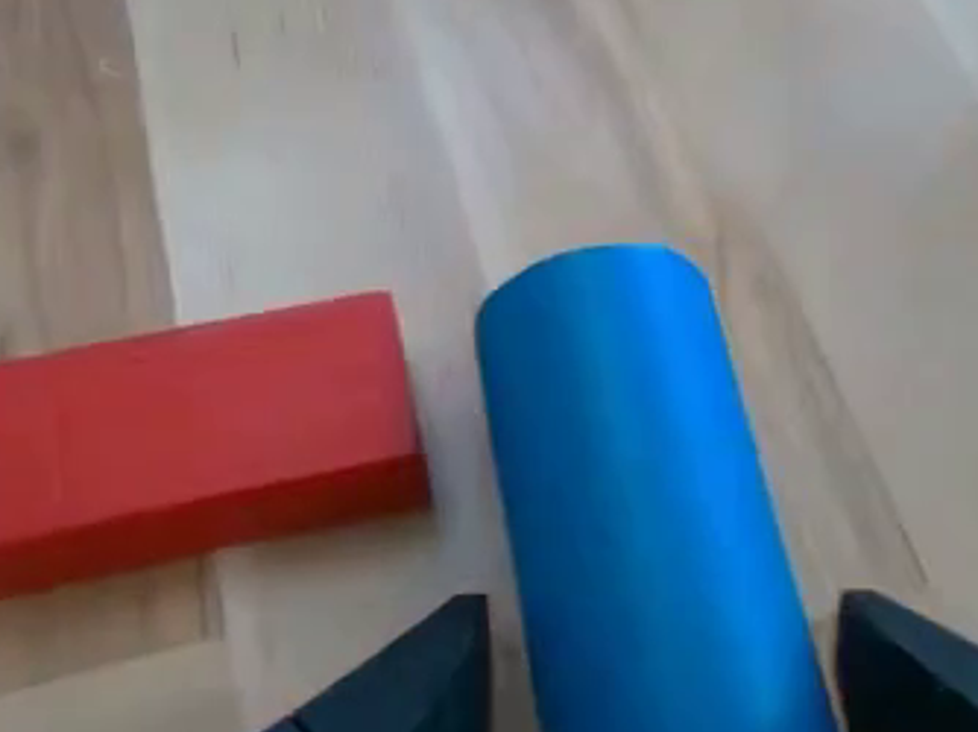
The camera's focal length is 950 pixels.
### Which of the red bar and the blue cylinder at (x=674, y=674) is closer to the fingertips of the robot arm?
[1] the blue cylinder
[2] the red bar
1

